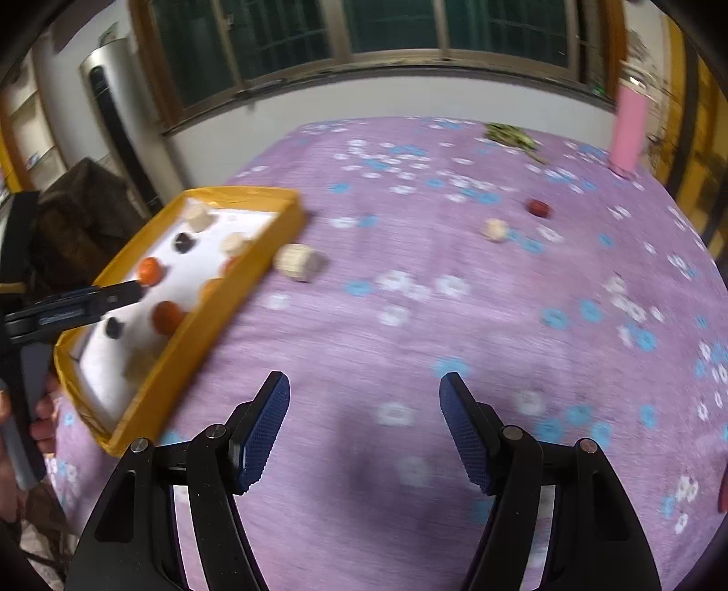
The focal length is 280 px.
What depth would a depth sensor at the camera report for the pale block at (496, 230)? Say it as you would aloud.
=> twenty-three centimetres
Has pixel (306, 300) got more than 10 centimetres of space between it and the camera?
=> yes
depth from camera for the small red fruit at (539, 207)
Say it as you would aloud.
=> twenty-five centimetres
